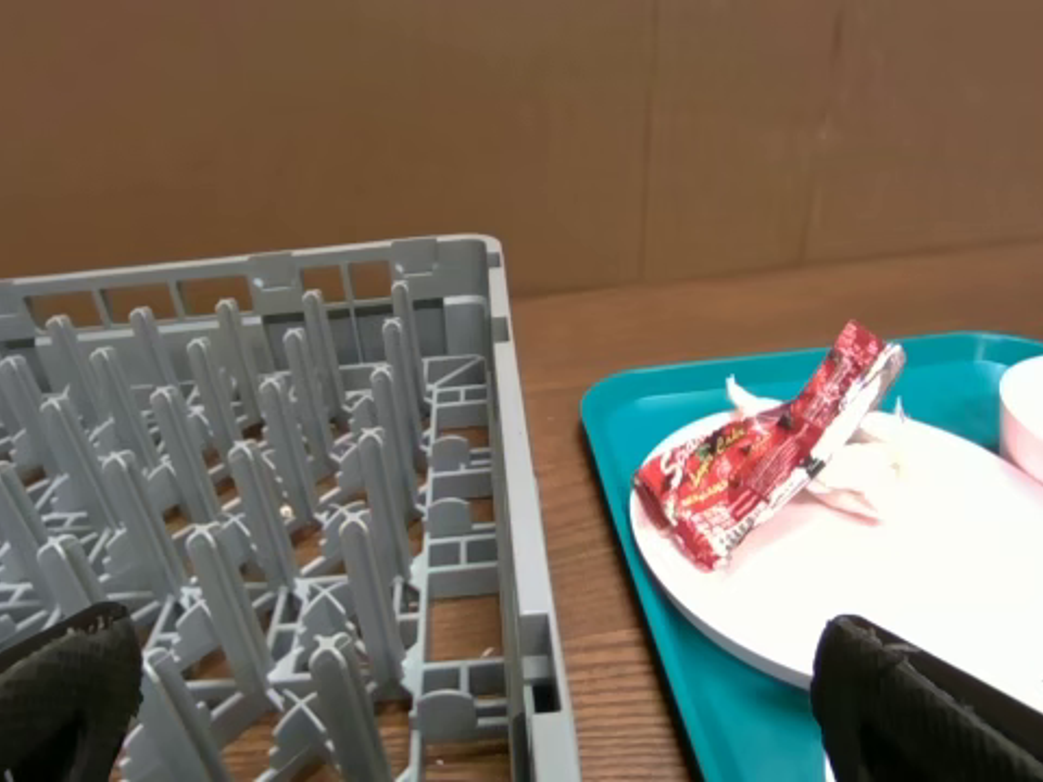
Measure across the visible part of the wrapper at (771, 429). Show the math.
True size ≈ 13.0 cm
Edges: (666, 529), (871, 336)
Size in the image = √((871 - 666)² + (529 - 336)²) = 282 px
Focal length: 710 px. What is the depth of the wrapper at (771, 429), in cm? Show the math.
Distance from the camera = focal length · true size / size in the image = 710 · 13.0 / 282 = 32.7 cm
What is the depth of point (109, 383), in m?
0.373
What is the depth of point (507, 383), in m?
0.281
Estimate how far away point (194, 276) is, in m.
0.464
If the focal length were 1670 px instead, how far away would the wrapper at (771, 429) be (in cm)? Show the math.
Distance from the camera = focal length · true size / size in the image = 1670 · 13.0 / 282 = 77.0 cm
